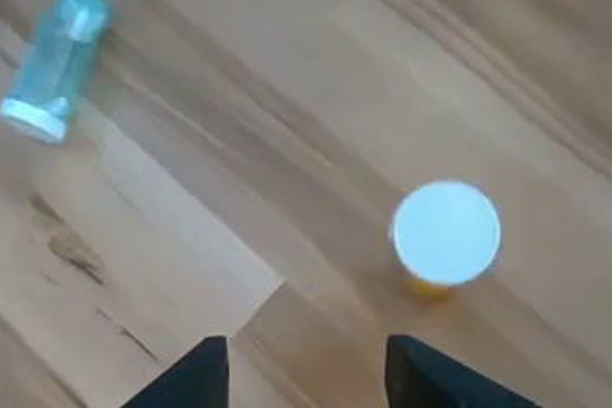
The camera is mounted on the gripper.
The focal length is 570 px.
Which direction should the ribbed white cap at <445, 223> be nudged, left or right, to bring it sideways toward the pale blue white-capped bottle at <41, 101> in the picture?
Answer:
Left
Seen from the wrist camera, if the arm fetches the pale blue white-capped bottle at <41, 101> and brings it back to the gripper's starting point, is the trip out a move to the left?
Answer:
Yes
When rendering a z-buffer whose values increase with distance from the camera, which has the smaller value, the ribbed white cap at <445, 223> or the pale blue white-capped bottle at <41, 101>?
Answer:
The ribbed white cap
